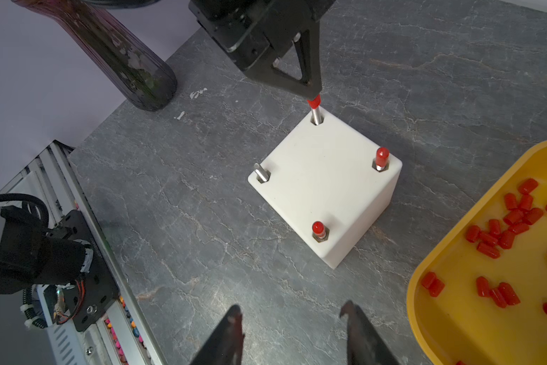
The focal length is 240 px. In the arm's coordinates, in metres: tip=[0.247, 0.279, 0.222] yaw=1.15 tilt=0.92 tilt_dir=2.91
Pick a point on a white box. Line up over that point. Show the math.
White box: pixel (326, 184)
Where the gripper would land: (335, 309)
Error right in the picture ≈ 0.008 m, after correcting for the viewing angle (in raw pixels, the point is left of the landing spot)
Error up in the picture ≈ 0.100 m
Picture right, in the arm's axes = (cos(yaw), sin(yaw)) = (cos(1.15), sin(1.15)) = (0.408, 0.913)
Picture up, in the arm's axes = (-sin(yaw), cos(yaw)) = (-0.913, 0.408)
Move = error right * picture right + error up * picture up = 0.008 * (0.408, 0.913) + 0.100 * (-0.913, 0.408) = (-0.088, 0.048) m
New position = tip + move = (0.247, 0.279) + (-0.088, 0.048) = (0.159, 0.327) m
Distance to move = sqrt((-0.088)^2 + 0.048^2) = 0.100 m
Lined up before moving (within 0.02 m)? 0.100 >= 0.02, so no
